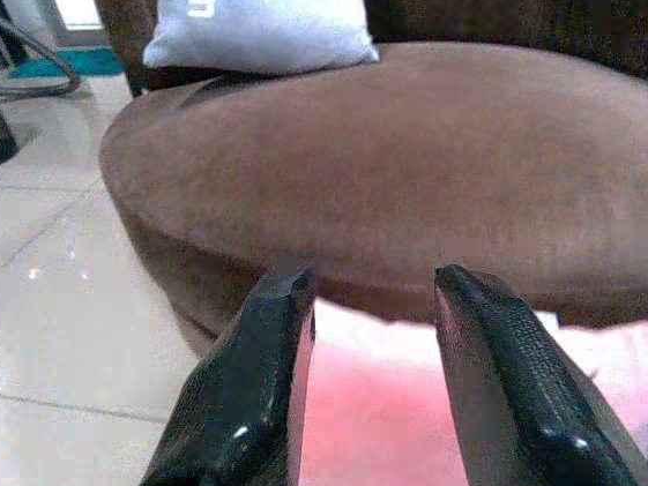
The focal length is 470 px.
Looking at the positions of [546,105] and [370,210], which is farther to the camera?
[546,105]

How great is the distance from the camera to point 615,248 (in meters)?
0.327

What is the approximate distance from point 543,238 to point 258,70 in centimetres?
36.3

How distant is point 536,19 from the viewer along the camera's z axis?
2.143ft

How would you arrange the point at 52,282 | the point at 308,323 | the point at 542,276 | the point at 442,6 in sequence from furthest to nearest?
the point at 52,282
the point at 442,6
the point at 542,276
the point at 308,323

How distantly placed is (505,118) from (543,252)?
151 mm

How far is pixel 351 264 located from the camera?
0.357 m

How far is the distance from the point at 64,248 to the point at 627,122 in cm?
103.4

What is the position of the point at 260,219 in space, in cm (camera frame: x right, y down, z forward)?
(-5.1, -1.9, 38.5)

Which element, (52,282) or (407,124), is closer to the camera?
(407,124)

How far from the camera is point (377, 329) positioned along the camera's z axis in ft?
1.029

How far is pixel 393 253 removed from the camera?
34.8 cm

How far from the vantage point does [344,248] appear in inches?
14.10

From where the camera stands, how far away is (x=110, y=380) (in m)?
0.742

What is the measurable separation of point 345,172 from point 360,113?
0.087 meters

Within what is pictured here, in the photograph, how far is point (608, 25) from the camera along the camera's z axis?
0.586m

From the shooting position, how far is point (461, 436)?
0.272 ft

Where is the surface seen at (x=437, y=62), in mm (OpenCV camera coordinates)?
(139, -220, 567)

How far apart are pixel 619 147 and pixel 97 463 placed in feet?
2.340

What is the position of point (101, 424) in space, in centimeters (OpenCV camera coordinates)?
(-32.0, 26.1, 68.5)

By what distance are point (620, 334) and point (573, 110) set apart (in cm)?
23.4

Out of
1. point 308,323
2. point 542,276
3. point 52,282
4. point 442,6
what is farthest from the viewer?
point 52,282

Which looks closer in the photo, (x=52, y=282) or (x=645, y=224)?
(x=645, y=224)
